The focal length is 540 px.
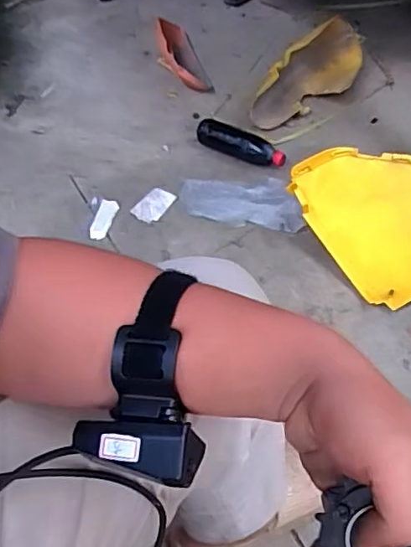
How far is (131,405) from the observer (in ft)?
1.051

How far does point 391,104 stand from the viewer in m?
1.336

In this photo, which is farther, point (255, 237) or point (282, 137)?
point (282, 137)

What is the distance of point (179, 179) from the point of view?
1.255m

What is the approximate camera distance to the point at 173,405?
0.315 m

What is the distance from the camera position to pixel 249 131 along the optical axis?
1.303m

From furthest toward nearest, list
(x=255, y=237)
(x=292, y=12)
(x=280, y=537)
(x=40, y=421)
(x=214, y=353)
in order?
(x=292, y=12) → (x=255, y=237) → (x=280, y=537) → (x=40, y=421) → (x=214, y=353)

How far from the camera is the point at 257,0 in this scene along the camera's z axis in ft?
5.368

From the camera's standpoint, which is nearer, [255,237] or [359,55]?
[255,237]

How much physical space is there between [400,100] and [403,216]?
1.587ft

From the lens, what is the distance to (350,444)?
0.761ft

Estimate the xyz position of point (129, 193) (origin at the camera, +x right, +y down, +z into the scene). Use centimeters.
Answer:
(-16.5, -18.3, 131.4)

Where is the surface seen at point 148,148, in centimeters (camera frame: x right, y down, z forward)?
(-12.7, -29.6, 135.8)

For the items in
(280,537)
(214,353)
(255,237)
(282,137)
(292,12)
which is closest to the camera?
(214,353)

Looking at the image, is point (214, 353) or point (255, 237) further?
point (255, 237)

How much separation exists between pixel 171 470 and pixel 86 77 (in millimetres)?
1519

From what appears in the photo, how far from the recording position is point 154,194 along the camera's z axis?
1.236 meters

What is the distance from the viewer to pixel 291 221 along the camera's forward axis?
1.113 m

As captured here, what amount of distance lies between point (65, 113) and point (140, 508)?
1.225m

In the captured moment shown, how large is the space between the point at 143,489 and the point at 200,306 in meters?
0.149

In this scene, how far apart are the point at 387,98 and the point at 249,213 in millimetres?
527

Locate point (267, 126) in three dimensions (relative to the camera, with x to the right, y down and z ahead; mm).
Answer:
(155, -351, 1309)

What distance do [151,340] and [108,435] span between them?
0.059m
